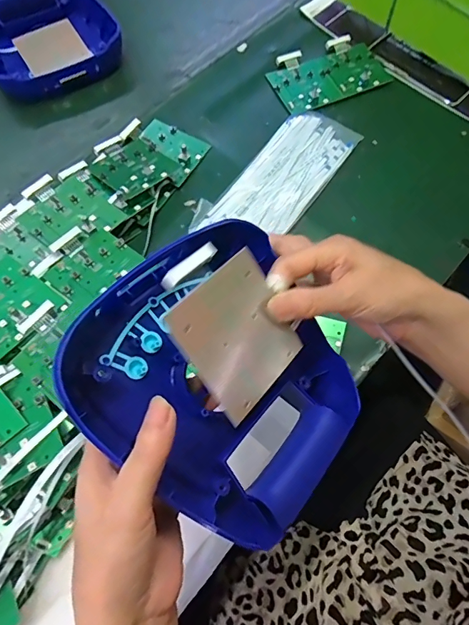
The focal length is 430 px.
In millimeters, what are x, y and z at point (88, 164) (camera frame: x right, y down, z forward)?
(-162, -166, 510)

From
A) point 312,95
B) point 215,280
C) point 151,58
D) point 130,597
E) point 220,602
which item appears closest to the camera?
point 130,597

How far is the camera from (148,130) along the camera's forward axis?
544 mm

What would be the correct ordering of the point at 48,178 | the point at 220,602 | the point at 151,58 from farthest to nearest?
the point at 151,58 > the point at 48,178 > the point at 220,602

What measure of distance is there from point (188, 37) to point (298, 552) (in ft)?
2.266

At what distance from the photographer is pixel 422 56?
594mm

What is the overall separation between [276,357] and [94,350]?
11.1 centimetres

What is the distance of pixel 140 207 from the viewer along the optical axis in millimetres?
480

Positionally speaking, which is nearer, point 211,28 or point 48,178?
point 48,178

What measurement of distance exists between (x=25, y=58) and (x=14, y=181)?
17.7cm

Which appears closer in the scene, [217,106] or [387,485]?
[387,485]

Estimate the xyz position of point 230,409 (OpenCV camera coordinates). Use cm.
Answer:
(-0.1, 5.8, 25.1)

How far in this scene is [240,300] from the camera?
263 mm

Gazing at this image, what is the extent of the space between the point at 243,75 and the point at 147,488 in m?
0.551

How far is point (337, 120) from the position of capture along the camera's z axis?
54.8 centimetres

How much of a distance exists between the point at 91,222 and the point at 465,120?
1.561 feet

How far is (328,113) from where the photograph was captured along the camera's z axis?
557 millimetres

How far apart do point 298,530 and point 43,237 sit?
1.291 feet

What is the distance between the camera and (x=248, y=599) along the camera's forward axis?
0.416 m

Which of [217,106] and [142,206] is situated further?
[217,106]

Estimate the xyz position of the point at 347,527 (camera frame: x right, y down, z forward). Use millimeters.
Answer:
(114, 215, 409)

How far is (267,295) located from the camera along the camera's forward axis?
27.4 cm

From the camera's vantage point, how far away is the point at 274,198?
49.5 cm
